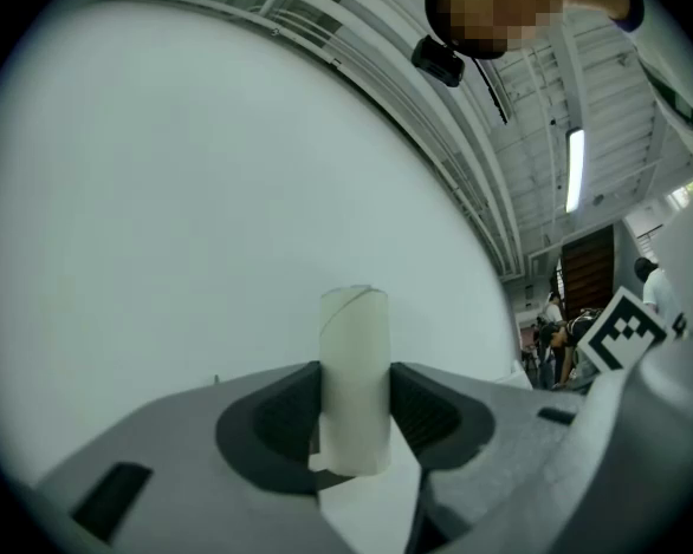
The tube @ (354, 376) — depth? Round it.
~10 cm
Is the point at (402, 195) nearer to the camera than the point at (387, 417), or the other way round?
The point at (387, 417)
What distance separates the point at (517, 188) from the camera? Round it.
~148 cm
